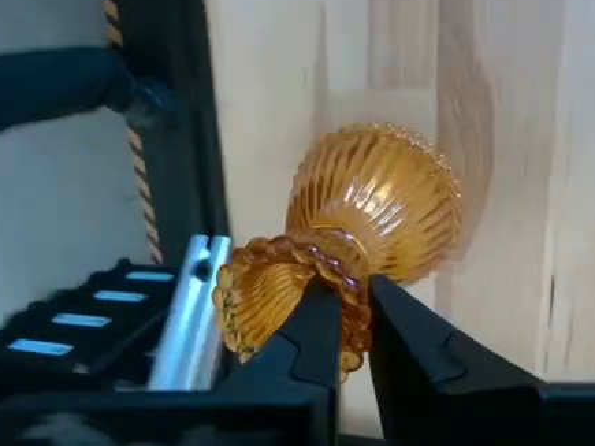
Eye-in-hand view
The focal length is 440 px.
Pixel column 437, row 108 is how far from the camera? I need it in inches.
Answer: 6.8 in
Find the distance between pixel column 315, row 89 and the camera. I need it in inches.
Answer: 7.3 in
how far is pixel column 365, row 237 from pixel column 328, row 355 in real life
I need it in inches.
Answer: 2.2 in
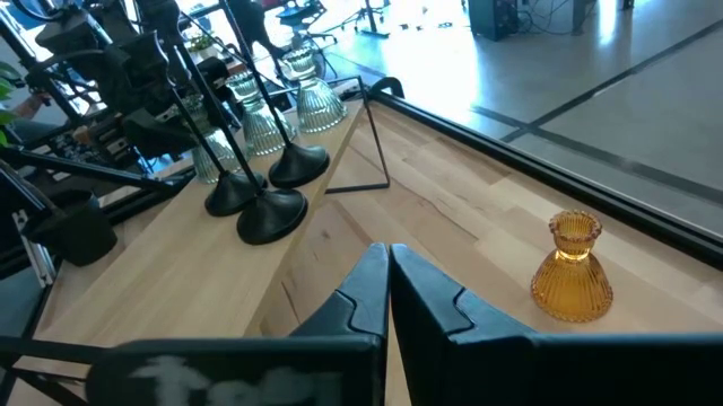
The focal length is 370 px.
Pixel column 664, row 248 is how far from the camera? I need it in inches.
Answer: 14.2 in
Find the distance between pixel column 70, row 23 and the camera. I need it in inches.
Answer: 15.9 in
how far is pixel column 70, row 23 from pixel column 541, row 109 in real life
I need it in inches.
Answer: 92.1 in
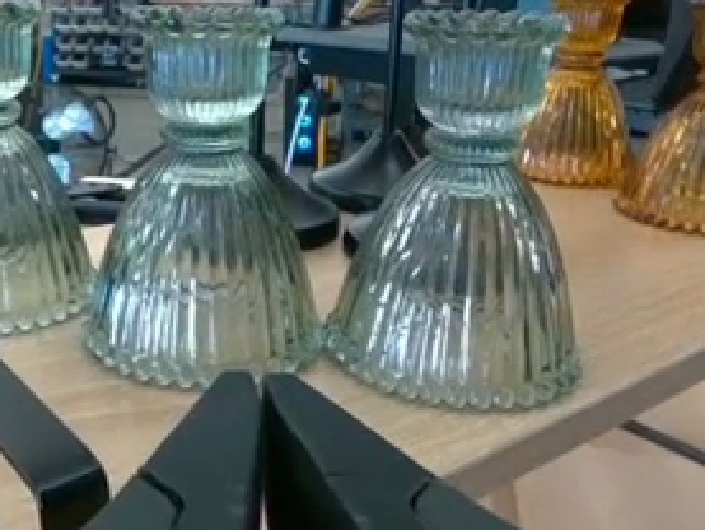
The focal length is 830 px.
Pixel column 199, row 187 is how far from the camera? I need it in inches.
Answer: 7.8 in
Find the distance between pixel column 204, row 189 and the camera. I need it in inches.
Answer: 7.8 in
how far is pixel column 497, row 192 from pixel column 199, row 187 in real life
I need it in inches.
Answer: 2.8 in
